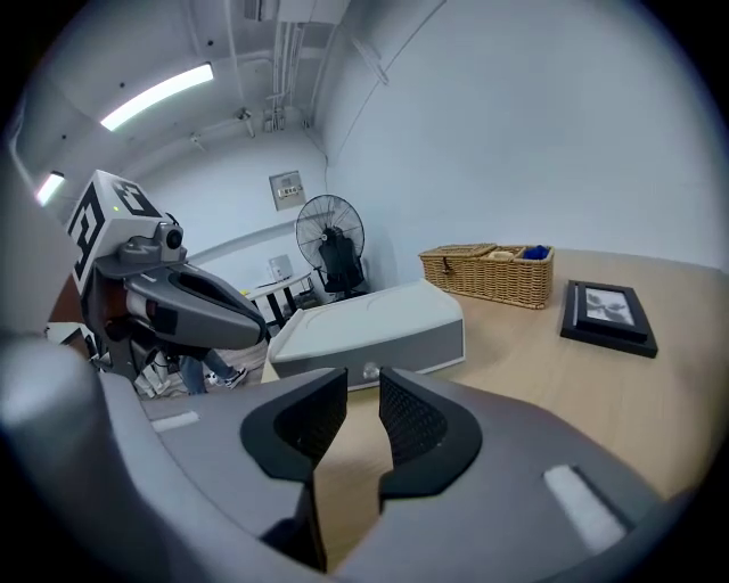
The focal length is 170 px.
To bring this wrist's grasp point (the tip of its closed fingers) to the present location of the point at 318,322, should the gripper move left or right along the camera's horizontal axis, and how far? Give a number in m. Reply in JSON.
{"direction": "left", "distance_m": 0.068}

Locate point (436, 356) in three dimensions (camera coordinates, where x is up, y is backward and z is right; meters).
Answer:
(-0.087, -0.193, 0.087)

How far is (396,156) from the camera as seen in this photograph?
1.09 m

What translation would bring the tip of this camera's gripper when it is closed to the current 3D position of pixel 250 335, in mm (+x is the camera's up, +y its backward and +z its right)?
(17, -3, -78)

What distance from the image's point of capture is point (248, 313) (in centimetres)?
11.7

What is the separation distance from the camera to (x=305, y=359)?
0.19 m

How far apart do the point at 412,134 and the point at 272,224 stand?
216.5cm

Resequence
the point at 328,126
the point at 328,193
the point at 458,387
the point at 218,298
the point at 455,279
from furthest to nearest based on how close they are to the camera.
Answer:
1. the point at 328,193
2. the point at 328,126
3. the point at 455,279
4. the point at 218,298
5. the point at 458,387

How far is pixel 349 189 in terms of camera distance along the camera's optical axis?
1.99 metres

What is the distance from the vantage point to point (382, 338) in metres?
0.19

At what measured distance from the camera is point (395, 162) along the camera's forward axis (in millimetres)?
1123

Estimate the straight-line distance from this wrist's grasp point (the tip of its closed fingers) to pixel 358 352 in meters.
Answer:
0.08

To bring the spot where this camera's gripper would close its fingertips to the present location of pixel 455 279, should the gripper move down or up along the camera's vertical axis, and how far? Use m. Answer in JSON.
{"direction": "up", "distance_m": 0.068}

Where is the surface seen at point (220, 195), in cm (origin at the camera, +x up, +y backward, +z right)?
(131.5, -187.9, -211.0)

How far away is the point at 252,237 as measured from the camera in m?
2.18

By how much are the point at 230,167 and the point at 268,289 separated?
2206 millimetres

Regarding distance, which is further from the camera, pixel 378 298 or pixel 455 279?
pixel 455 279

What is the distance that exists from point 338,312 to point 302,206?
102.79 inches

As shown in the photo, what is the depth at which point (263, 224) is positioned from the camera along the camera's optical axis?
86.88 inches

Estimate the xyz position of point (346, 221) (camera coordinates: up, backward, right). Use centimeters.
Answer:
(66.4, -170.5, -19.5)

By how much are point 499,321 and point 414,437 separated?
267mm

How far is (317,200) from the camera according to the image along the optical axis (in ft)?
5.12

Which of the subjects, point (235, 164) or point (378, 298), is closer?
point (378, 298)

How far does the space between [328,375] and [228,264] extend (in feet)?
9.31

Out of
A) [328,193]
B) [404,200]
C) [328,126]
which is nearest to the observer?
[404,200]

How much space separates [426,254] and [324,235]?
156.8 centimetres

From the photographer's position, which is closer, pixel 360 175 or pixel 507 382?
pixel 507 382
